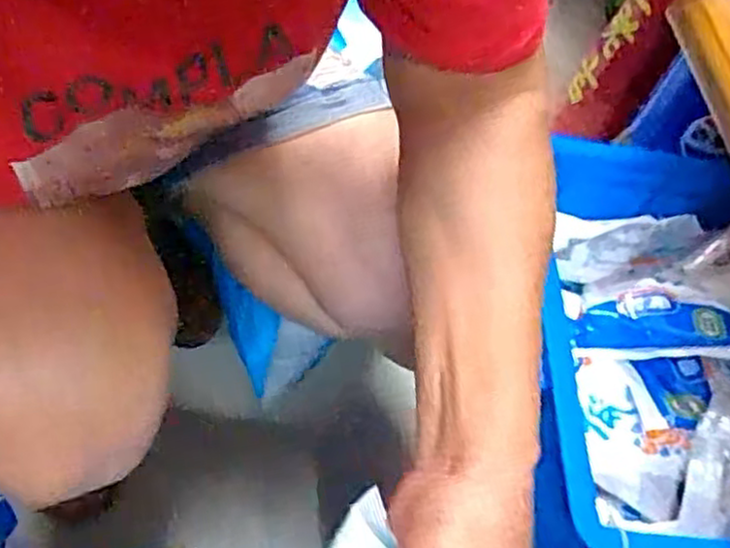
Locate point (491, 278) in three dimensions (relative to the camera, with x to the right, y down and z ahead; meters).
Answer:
(0.057, 0.002, 0.346)

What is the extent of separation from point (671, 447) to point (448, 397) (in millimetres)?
246

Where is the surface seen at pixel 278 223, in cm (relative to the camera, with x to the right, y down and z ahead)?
(-6.1, -3.5, 49.0)

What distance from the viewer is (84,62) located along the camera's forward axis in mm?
256

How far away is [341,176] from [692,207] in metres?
0.29

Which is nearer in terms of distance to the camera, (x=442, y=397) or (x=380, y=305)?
(x=442, y=397)

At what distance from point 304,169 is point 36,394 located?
257mm

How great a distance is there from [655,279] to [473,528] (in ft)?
1.14

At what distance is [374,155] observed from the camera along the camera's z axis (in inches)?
18.53

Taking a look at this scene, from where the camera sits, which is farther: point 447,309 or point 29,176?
point 447,309

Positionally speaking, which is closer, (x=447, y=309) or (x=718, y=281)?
(x=447, y=309)

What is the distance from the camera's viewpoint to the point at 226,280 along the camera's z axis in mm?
642

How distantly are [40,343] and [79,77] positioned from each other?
0.361ft

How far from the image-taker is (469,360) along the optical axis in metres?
0.33

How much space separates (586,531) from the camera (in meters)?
0.41

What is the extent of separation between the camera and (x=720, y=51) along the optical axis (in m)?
0.45

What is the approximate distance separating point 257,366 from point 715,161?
1.321 feet

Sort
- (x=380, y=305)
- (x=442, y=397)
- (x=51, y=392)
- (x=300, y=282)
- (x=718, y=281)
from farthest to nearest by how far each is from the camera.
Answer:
(x=718, y=281) → (x=300, y=282) → (x=380, y=305) → (x=442, y=397) → (x=51, y=392)

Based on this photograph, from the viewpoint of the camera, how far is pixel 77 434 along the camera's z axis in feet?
0.92

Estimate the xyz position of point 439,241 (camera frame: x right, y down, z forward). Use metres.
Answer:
(0.035, -0.017, 0.359)

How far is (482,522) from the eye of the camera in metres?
0.29

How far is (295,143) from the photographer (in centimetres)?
48.3

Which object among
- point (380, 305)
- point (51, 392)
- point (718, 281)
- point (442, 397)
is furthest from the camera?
point (718, 281)
